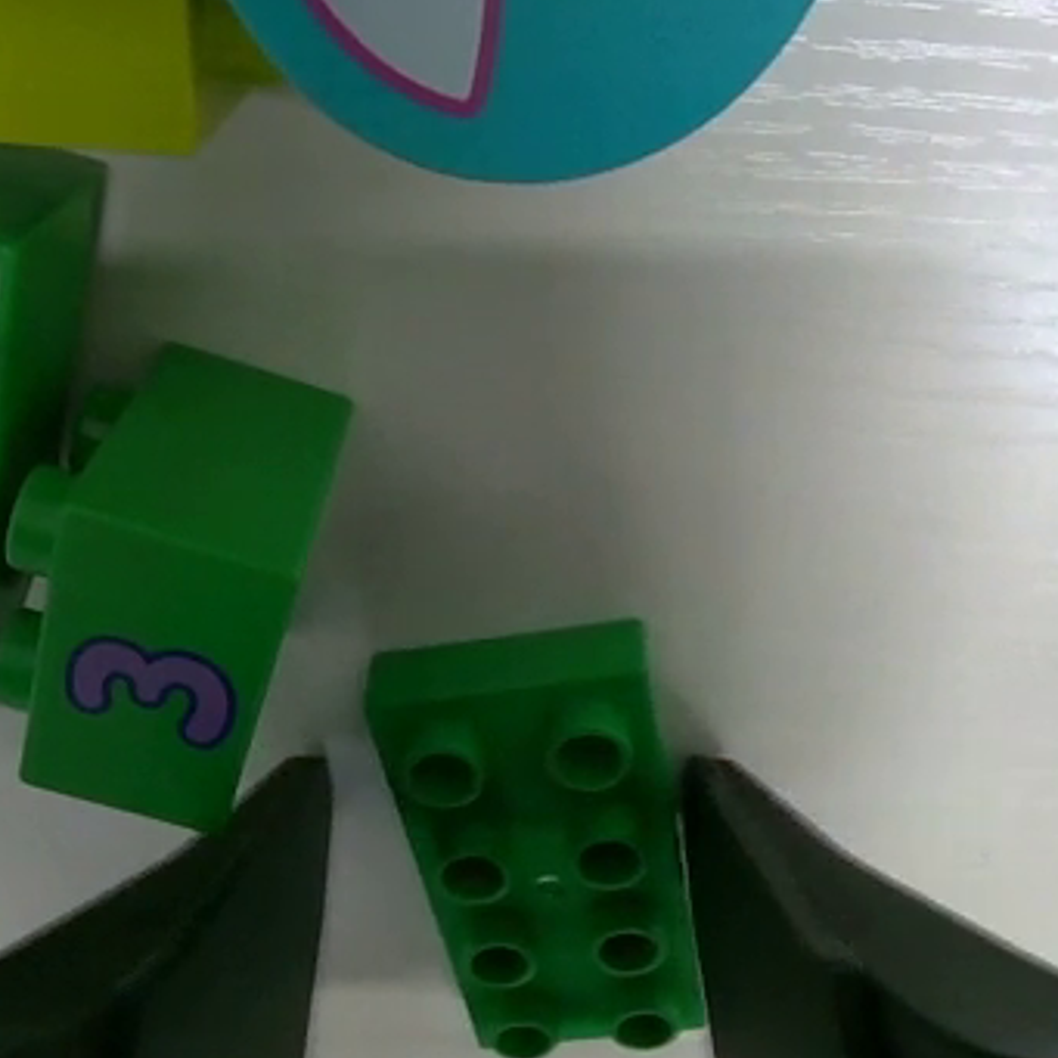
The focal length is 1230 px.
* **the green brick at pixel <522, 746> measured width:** 2.9 centimetres
